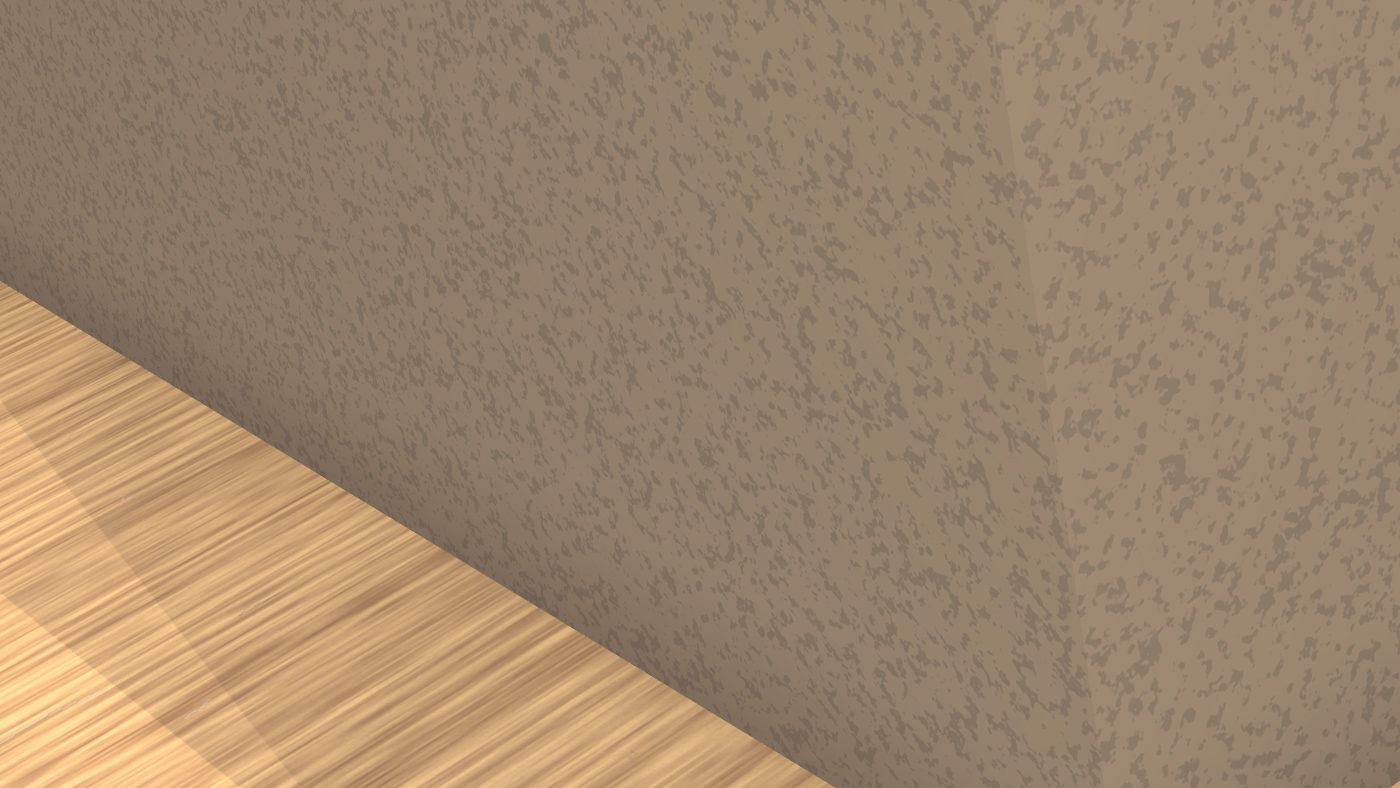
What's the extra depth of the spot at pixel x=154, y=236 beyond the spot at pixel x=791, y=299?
Roughly 23.4 centimeters.
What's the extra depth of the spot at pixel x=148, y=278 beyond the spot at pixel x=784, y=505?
Roughly 21.9 centimeters.
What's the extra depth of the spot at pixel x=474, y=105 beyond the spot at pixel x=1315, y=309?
Roughly 8.2 centimeters.
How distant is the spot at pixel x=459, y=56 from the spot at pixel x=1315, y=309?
roughly 17.0 centimeters
